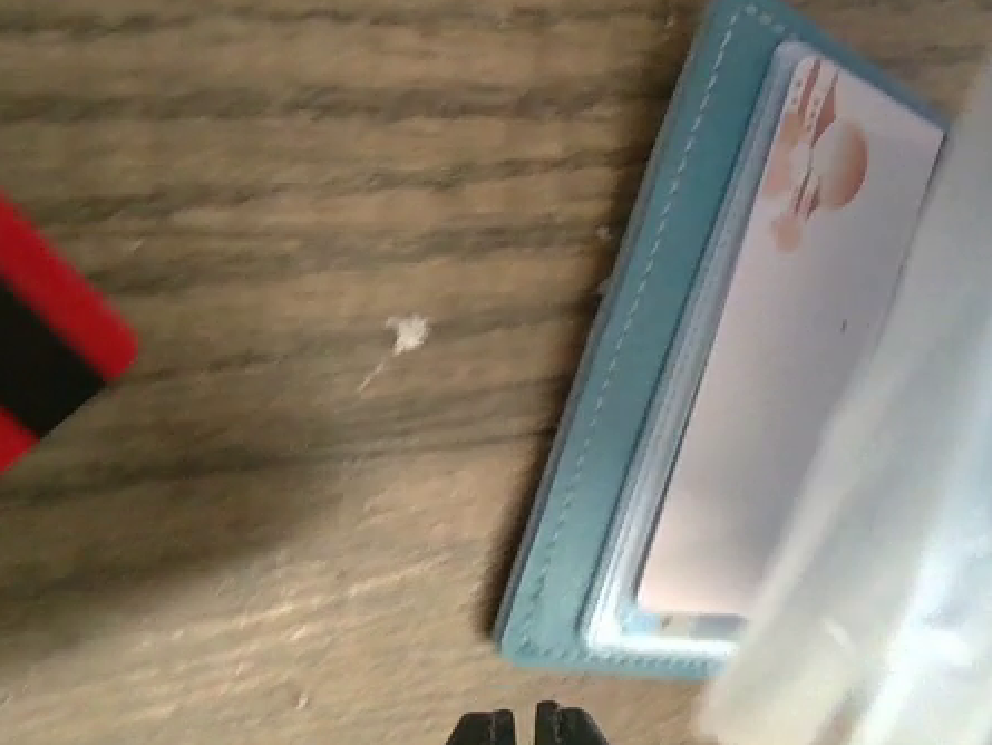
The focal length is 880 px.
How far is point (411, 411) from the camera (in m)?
0.12
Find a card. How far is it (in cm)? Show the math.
Pixel: (852, 157)
Edge pixels: (722, 613), (864, 83)
Size in the image = sqrt((864 - 722)^2 + (613 - 83)^2) = 549 px
Real size: about 8.4 cm
Distance = focal length * real size / size in the image = 880 * 8.4 / 549 = 13.5 cm
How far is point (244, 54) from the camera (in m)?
0.10
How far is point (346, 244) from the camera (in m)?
0.11
